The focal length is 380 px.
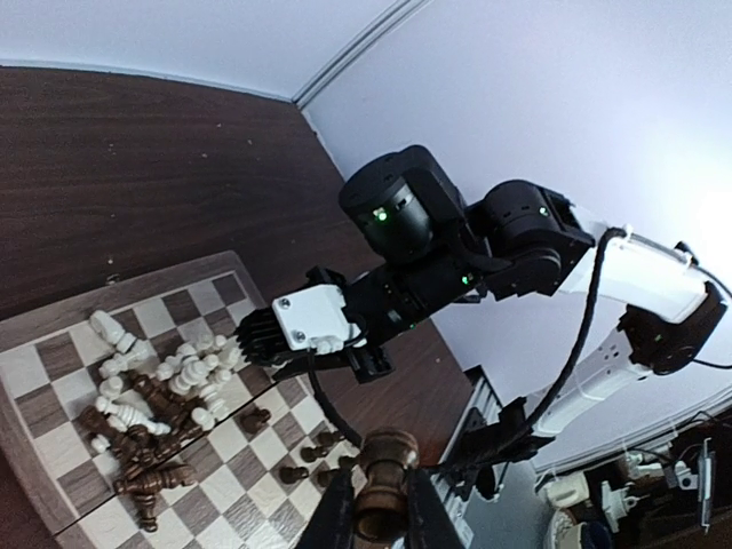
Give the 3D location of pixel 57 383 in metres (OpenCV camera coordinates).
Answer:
(-0.220, 0.067, 0.197)

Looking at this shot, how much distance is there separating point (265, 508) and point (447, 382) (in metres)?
0.448

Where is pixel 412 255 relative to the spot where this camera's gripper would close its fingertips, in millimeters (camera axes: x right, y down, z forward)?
(23, -74, 170)

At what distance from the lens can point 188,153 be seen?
17.34 inches

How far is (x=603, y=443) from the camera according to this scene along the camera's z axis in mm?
697

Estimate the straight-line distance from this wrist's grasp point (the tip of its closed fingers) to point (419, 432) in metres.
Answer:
0.470

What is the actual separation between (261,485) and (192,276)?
0.201 m

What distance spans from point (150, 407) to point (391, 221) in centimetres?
22.3

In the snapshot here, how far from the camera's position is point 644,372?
362 millimetres

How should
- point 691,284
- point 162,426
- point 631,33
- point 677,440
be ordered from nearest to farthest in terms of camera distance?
point 162,426 < point 691,284 < point 631,33 < point 677,440

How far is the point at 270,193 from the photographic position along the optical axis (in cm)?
53.9

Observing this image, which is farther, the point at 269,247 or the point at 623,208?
the point at 623,208

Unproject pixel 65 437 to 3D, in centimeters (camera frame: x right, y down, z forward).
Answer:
(-20.7, 10.1, 18.5)

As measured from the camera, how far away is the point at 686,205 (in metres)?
0.530

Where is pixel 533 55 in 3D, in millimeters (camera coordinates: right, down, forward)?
(293, -431, 592)

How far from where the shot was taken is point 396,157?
0.253 m

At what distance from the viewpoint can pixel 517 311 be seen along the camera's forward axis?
729 millimetres

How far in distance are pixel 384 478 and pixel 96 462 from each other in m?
0.232

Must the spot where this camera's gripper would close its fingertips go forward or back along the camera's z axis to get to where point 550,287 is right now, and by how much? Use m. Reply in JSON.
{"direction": "forward", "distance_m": 0.176}

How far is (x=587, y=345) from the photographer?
0.677 meters

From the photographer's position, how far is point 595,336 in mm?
664

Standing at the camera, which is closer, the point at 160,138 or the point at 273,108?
the point at 160,138

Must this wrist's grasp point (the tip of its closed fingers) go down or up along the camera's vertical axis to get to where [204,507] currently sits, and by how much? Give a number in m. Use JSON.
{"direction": "down", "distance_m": 0.113}

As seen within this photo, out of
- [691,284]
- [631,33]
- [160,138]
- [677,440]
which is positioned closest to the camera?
[691,284]

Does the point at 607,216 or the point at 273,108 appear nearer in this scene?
the point at 607,216

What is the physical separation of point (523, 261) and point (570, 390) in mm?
295

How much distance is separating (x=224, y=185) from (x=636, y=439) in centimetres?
89.2
